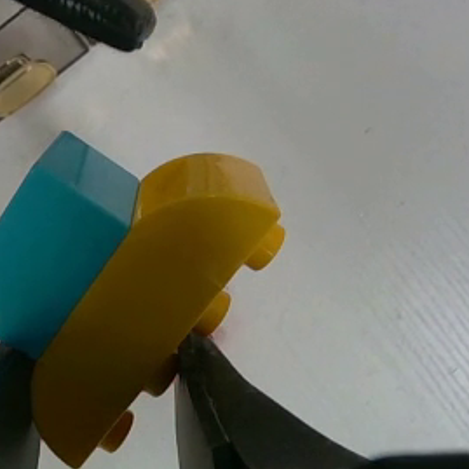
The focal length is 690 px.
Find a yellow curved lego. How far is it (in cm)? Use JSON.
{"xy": [206, 211], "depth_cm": 11.4}
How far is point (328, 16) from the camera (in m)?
0.347
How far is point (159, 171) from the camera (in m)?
0.130
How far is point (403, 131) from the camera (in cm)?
33.1
